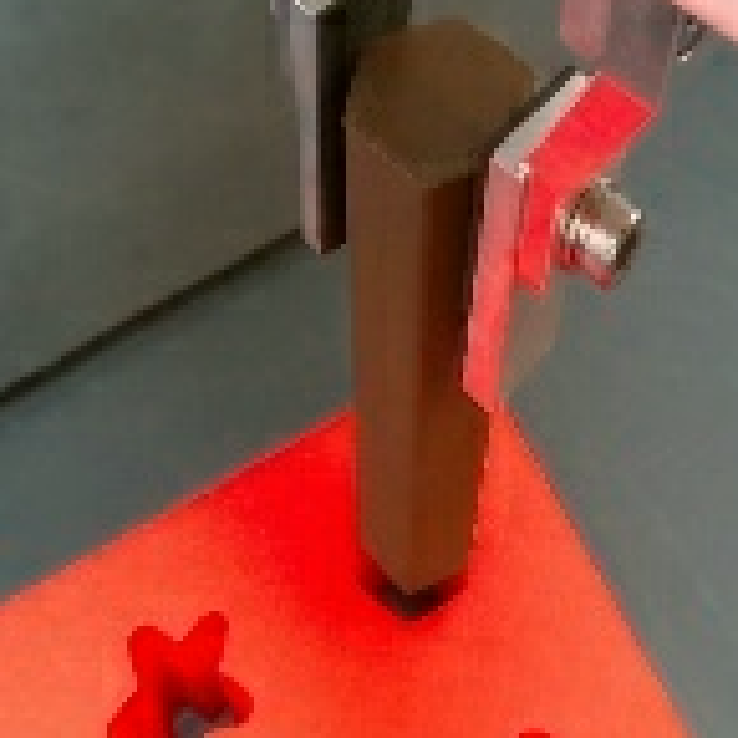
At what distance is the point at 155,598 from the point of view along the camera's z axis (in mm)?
220

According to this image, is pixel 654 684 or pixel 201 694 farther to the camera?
pixel 201 694

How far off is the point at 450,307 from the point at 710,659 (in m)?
0.18

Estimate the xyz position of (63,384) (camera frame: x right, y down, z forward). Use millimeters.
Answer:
(-122, 5, 318)

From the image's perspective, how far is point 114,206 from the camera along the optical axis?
31.6 centimetres

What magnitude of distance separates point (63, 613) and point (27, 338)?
11.9cm

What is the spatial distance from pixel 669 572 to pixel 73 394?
23.0 centimetres

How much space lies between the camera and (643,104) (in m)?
0.10

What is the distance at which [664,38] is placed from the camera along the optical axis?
3.84 inches

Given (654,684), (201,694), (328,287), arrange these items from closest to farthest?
(654,684), (201,694), (328,287)

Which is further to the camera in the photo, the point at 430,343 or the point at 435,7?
the point at 435,7

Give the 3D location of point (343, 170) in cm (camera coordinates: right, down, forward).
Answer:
(-0.5, -2.7, 14.6)

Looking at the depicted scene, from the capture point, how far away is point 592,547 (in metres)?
0.28

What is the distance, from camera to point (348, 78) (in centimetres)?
13.8

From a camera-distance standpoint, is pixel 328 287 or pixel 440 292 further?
pixel 328 287

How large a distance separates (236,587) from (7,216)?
15.6 cm

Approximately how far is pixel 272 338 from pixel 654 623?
0.544 ft

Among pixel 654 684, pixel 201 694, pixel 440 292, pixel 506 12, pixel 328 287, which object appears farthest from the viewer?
pixel 506 12

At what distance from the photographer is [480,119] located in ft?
0.42

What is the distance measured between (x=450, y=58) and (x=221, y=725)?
168mm

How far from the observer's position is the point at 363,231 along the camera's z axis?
0.14 metres

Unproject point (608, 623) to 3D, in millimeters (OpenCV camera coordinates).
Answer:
(65, 52, 214)

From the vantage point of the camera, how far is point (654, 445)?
0.977 ft
